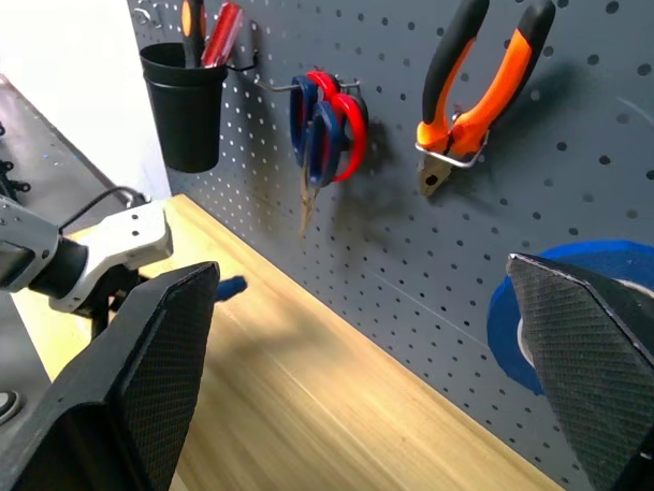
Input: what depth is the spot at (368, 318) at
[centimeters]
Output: 51.3 cm.
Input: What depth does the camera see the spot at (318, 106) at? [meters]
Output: About 0.327 m.
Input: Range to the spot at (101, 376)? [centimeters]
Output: 6.0 cm.
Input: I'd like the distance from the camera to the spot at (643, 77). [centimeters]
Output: Roughly 21.3 cm from the viewpoint.
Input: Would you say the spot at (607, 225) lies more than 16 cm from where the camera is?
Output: Yes.
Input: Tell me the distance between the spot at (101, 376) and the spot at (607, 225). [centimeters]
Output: It comes to 28.5 cm.
